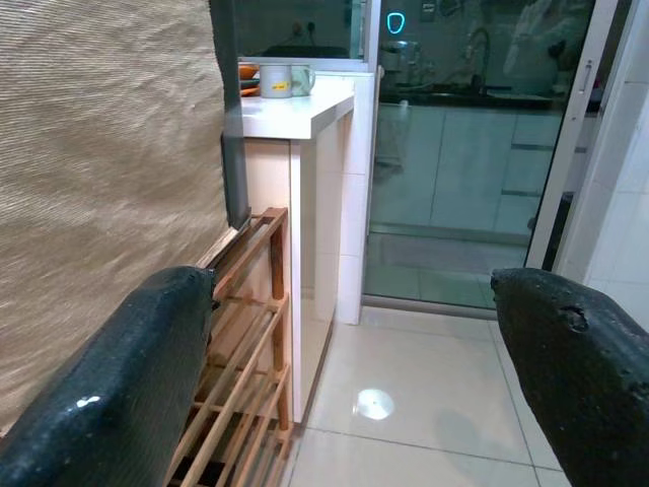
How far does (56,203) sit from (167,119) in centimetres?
13.7

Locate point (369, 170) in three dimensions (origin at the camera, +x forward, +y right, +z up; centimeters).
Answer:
(109.6, 13.6, 17.1)

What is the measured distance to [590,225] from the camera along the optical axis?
1.058 metres

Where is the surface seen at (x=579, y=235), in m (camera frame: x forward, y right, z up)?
(1.098, 0.713, -0.004)

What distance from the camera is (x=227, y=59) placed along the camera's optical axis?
48.3cm

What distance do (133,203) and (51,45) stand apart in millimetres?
124

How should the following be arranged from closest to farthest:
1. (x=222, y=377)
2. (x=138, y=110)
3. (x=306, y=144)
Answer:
1. (x=138, y=110)
2. (x=222, y=377)
3. (x=306, y=144)

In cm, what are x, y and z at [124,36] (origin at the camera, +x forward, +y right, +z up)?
(30.4, -14.5, 14.8)

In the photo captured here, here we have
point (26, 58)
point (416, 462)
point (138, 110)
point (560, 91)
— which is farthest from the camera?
point (560, 91)

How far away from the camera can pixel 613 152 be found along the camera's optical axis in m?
0.995

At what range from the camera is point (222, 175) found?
0.497m

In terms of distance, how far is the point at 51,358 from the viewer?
0.269m

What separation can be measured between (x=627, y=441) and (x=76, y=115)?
1.022 ft

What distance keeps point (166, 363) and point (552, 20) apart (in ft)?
4.177

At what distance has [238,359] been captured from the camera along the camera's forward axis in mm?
661

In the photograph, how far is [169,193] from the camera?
384 millimetres

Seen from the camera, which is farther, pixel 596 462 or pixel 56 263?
pixel 56 263

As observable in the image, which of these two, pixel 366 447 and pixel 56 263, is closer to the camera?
pixel 56 263

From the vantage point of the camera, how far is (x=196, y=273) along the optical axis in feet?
0.305

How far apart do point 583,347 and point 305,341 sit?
85.3cm

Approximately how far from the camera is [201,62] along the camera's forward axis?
416 millimetres

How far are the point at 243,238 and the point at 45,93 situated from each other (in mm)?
379

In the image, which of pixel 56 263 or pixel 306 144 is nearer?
pixel 56 263
